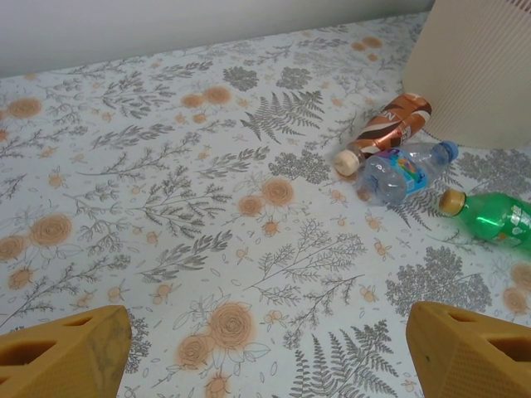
- How far away from the viewer does the green bottle near 496,217 sit in inches?
- 15.0 in
- How far does the camera sit from the brown-labelled bottle near 408,112 in inches?
- 17.8 in
- With respect to the gripper, is the brown-labelled bottle near 408,112 located on the left or on the right?
- Right
- With respect to the gripper, is the green bottle near 496,217 located on the left or on the right?
- Right
